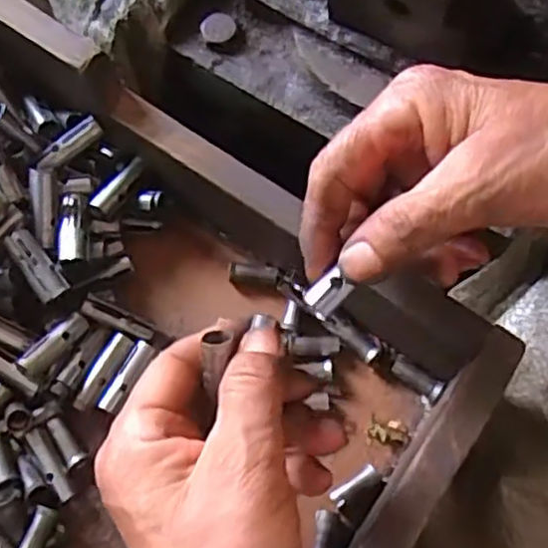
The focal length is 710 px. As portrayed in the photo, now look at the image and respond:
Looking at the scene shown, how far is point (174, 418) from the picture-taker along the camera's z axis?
24.2 centimetres

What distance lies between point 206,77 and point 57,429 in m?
0.199

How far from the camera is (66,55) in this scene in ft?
1.053

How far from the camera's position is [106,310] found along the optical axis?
1.116 feet

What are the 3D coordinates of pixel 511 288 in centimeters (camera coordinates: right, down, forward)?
(12.5, 0.7, 37.5)

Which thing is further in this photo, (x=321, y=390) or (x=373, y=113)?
(x=321, y=390)

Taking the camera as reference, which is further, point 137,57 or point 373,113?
point 137,57

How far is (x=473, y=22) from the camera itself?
30.9 cm

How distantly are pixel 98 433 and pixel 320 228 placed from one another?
154mm

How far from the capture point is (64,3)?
38.7 cm

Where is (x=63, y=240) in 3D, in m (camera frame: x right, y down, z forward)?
(-0.101, -0.016, 0.335)

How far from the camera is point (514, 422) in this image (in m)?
0.347

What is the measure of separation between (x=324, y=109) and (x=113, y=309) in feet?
0.482

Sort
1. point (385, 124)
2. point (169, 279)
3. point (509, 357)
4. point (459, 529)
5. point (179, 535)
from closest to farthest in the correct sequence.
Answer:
point (179, 535) < point (385, 124) < point (509, 357) < point (459, 529) < point (169, 279)

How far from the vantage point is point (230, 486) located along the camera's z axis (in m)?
0.213

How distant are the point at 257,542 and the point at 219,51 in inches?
10.28

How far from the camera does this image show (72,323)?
0.337 m

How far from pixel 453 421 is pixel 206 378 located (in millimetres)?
103

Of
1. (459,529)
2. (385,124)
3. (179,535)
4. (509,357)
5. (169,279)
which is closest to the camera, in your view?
(179,535)

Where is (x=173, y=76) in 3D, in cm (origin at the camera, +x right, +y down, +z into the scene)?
(-5.6, -11.1, 39.2)

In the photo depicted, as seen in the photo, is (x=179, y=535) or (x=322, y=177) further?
(x=322, y=177)

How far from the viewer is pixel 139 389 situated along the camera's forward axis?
0.813ft

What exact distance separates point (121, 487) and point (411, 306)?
145 mm
